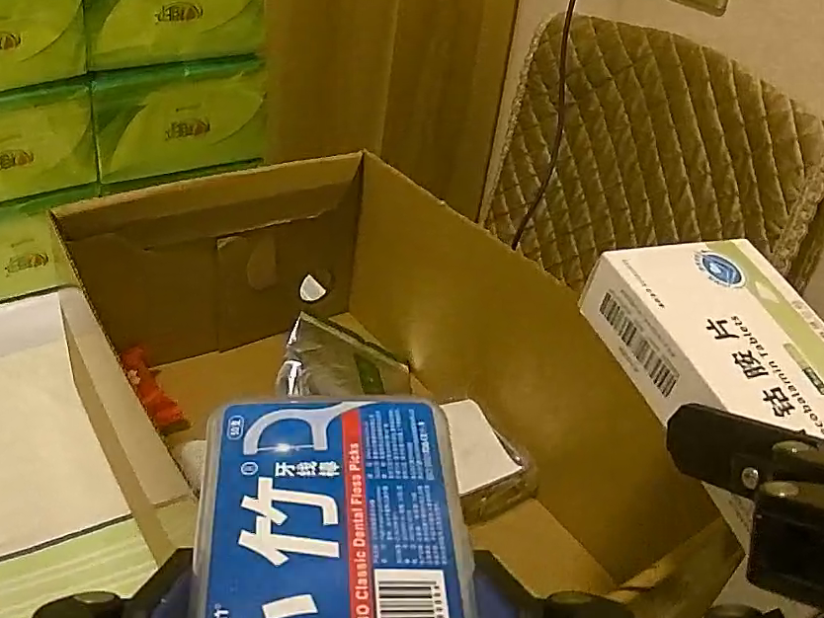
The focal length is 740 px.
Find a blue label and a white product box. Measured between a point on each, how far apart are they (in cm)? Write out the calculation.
Blue label: at (333, 600), depth ≈ 12.7 cm
White product box: at (706, 324), depth ≈ 19.1 cm
Difference in the image plane ≈ 11.9 cm
Depth difference = 19.1 − 12.7 = 6.4 cm
Total distance = √(difference in the image plane² + depth difference²) = √(11.9² + 6.4²) = 13.5 cm
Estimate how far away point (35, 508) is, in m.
0.381
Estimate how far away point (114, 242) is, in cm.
40.8
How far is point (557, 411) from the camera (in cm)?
37.9
